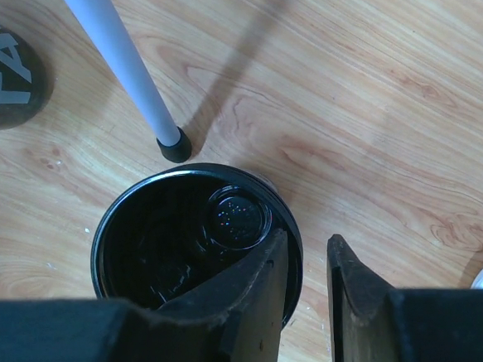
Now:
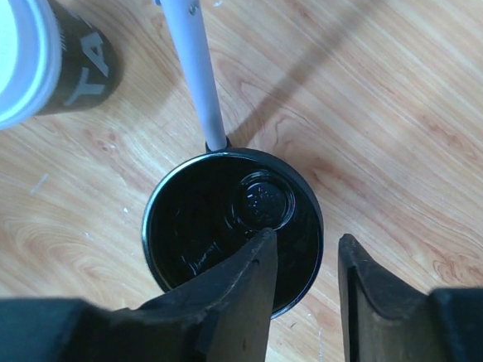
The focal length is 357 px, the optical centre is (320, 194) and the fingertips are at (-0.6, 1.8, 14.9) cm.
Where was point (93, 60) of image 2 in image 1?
[7, 64]
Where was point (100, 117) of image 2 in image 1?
[38, 132]
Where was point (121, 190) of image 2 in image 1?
[77, 209]
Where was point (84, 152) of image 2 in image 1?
[29, 175]
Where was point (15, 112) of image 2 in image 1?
out of view
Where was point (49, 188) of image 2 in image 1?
out of view
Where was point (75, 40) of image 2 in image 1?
out of view
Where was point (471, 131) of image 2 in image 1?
[446, 77]
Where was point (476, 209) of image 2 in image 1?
[466, 162]
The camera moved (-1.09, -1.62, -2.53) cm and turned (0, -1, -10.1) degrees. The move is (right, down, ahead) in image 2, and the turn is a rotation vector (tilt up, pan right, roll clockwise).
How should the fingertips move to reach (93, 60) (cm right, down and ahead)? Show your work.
Match in image 1: (7, 64)
Lens distortion: small
Without the rotation = (7, 64) rotated by (0, 1, 10.1) degrees = (45, 14)
Shift in x = 45 - 93 = -48 px
Pixels from centre = 45 - 320 = -275 px
Depth = (focal length * move right - pixels from centre * move ahead) / shift = (357 * (-1.09) - (-275) * (-2.53)) / (-48) = (-389.13 - 695.75) / (-48) = -1084.88 / (-48) = 22.6 cm
Right of the camera: about -14.6 cm
Down from the camera: about -8.5 cm
Offset = (right, down, depth) - fingertips = (-14.6, -8.5, 22.6) - (-0.6, 1.8, 14.9) = (-14.0, -10.3, 7.7) cm
Between the fingers? no
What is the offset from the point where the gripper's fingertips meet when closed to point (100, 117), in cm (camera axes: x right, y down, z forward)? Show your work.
Match in image 1: (38, 132)
Lens distortion: small
Without the rotation = (38, 132) rotated by (0, 1, 10.1) degrees = (63, 86)
Shift in x = 63 - 100 = -37 px
Pixels from centre = 63 - 320 = -257 px
Depth = (focal length * move right - pixels from centre * move ahead) / shift = (357 * (-1.09) - (-257) * (-2.53)) / (-37) = (-389.13 - 650.21) / (-37) = -1039.34 / (-37) = 28.1 cm
Right of the camera: about -17.5 cm
Down from the camera: about -6.1 cm
Offset = (right, down, depth) - fingertips = (-17.5, -6.1, 28.1) - (-0.6, 1.8, 14.9) = (-16.9, -7.9, 13.2) cm
Between the fingers? no
